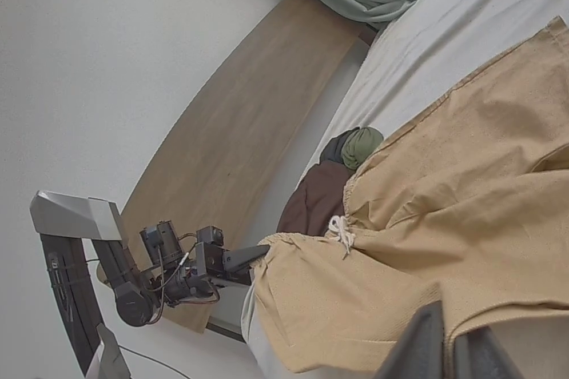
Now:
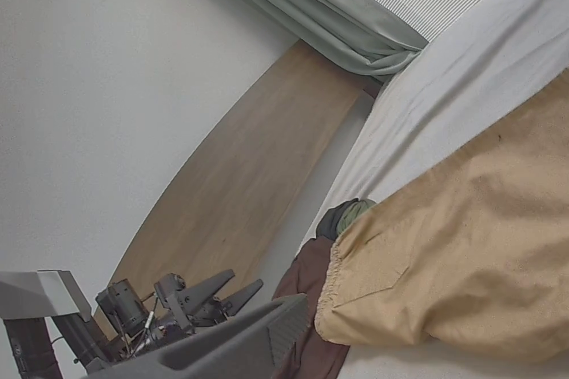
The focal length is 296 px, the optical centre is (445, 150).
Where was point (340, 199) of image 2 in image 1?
[342, 130]
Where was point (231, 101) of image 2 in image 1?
[233, 44]
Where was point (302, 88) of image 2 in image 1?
[301, 32]
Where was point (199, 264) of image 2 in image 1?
[206, 197]
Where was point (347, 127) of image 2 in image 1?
[343, 70]
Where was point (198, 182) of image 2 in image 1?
[204, 120]
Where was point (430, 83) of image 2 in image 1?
[425, 29]
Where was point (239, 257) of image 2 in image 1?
[244, 189]
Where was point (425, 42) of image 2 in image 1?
out of view
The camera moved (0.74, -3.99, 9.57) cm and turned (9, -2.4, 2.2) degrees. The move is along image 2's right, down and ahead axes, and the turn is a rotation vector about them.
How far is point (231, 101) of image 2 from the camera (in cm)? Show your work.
Same point in image 1: (233, 44)
Lens distortion: too large to triangulate
Depth by eye ≈ 99.7 cm
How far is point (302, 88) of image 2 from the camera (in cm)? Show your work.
Same point in image 1: (301, 32)
Lens distortion: too large to triangulate
Depth by eye ≈ 118.4 cm
